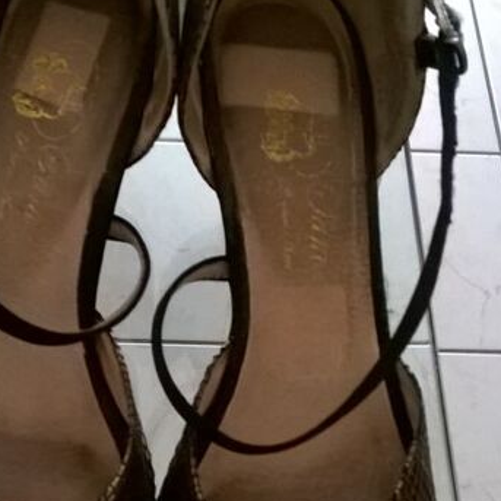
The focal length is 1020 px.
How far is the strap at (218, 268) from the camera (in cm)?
27.4
